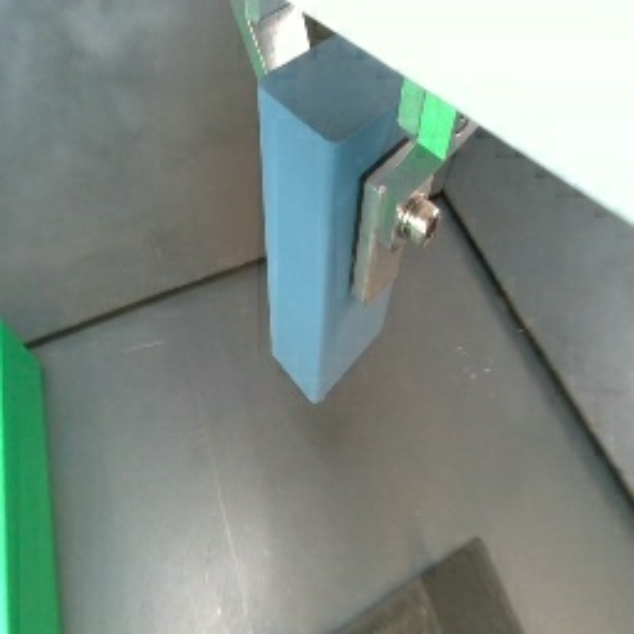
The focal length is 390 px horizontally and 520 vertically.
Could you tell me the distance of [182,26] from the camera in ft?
0.90

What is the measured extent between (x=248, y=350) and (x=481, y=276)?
20.4 centimetres

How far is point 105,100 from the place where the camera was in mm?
267

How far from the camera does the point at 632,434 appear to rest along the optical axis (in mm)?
255

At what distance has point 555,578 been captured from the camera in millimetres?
238

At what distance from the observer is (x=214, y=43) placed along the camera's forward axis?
11.06 inches

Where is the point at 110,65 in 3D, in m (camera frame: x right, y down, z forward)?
(-0.137, -0.131, 0.265)

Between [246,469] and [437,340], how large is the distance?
0.16 m

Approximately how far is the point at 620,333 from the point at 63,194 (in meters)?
0.40

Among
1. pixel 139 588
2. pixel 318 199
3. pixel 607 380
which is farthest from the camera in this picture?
pixel 607 380

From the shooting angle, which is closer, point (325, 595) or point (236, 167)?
point (325, 595)

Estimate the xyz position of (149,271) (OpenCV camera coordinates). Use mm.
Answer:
(-123, -28, 298)

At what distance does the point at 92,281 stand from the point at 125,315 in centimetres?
3.0

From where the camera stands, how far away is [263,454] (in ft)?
0.86

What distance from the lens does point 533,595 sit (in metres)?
0.23

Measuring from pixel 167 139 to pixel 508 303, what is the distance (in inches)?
11.29

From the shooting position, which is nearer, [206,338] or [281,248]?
[281,248]

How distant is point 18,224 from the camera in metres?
0.27

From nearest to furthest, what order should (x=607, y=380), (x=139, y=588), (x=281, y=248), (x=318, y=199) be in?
(x=318, y=199), (x=281, y=248), (x=139, y=588), (x=607, y=380)

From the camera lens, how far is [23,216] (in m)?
0.27

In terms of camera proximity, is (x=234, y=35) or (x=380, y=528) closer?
(x=380, y=528)

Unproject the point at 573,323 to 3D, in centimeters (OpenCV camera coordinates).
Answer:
(19.5, 0.2, 28.4)

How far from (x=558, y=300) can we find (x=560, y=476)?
3.83 inches
